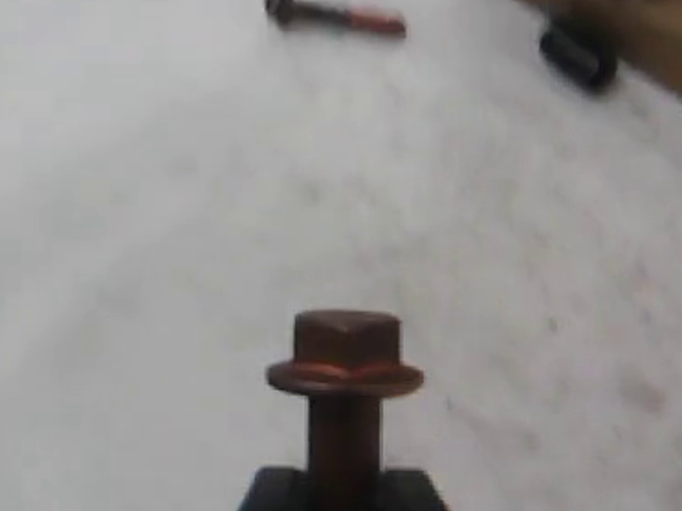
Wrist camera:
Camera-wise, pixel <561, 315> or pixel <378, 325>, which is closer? pixel <378, 325>
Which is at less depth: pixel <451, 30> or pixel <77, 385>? pixel <77, 385>
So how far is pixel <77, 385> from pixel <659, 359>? 250 mm
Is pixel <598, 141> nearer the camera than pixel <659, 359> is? no
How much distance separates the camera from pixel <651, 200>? 394 mm
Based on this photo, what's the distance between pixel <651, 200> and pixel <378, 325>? 316 mm
